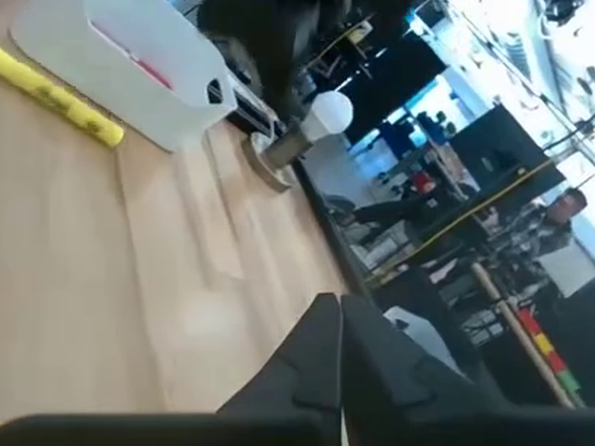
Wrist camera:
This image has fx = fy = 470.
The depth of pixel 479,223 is 3.15m.
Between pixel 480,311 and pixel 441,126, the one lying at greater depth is pixel 441,126.
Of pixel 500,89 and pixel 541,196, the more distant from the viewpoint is pixel 500,89.
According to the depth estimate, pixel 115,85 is 0.41m from the camera.
